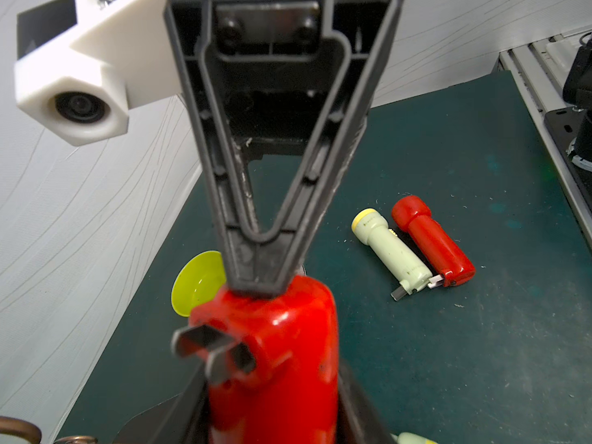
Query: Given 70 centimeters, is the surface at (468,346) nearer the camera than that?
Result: yes
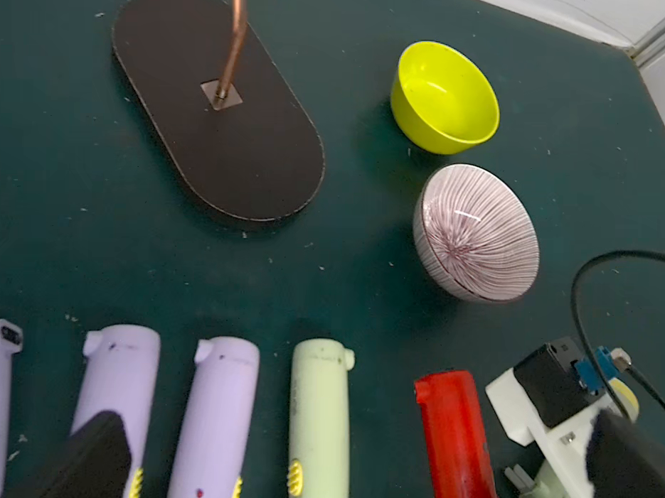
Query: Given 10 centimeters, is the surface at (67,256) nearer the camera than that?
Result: no
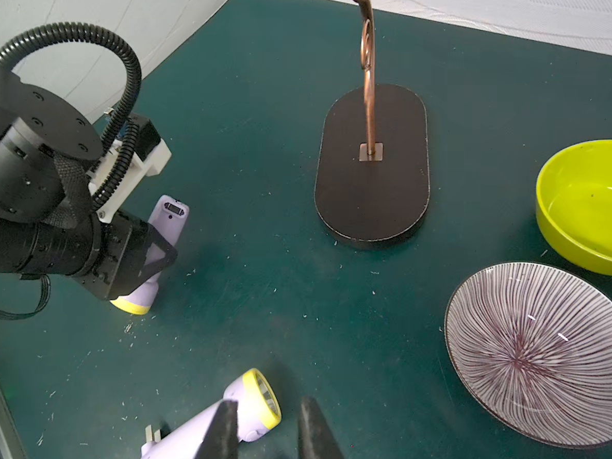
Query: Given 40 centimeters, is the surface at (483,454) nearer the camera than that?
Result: yes
